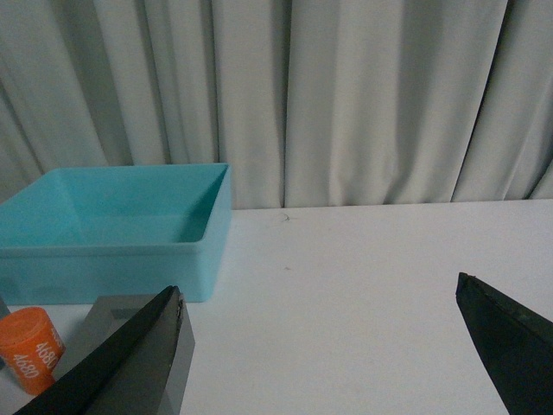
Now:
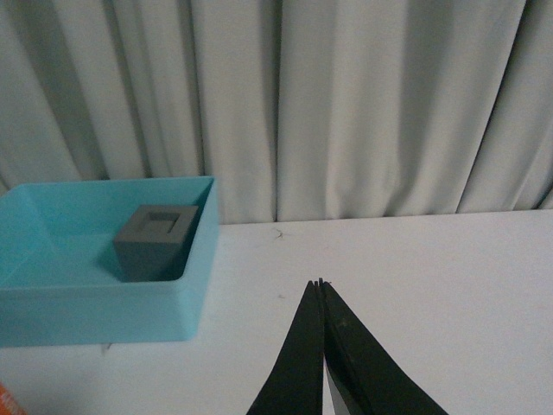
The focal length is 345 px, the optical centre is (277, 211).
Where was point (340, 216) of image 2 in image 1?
[342, 203]
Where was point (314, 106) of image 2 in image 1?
[319, 100]
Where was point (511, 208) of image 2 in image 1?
[503, 198]
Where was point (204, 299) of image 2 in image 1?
[218, 270]
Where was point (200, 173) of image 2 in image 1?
[216, 161]
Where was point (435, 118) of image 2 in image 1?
[429, 112]
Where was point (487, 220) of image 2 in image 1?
[479, 209]
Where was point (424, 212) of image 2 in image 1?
[421, 200]
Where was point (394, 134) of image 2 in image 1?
[392, 127]
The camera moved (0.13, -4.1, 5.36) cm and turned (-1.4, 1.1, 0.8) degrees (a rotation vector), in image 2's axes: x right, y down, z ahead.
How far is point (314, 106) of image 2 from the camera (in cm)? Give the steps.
In image 1: (319, 100)
Lens distortion: small
Corrected for the turn = (319, 100) rotated by (1.4, -1.1, -0.8) degrees = (311, 90)
Parallax in y = 90 - 106 = -16 px
Pixels from centre = 90 - 211 = -121 px
Depth = (focal length * move down - pixels from centre * move ahead) / parallax = (345 * (-4.1) - (-121) * 5.36) / (-16) = (-1414.5 - (-648.56)) / (-16) = -765.94 / (-16) = 47.9 cm
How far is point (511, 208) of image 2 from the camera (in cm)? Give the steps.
In image 1: (503, 198)
Lens distortion: small
Corrected for the turn = (503, 198) rotated by (1.4, -1.1, -0.8) degrees = (494, 187)
Parallax in y = 187 - 208 = -21 px
Pixels from centre = 187 - 211 = -24 px
Depth = (focal length * move down - pixels from centre * move ahead) / parallax = (345 * (-4.1) - (-24) * 5.36) / (-21) = (-1414.5 - (-128.64)) / (-21) = -1285.86 / (-21) = 61.2 cm
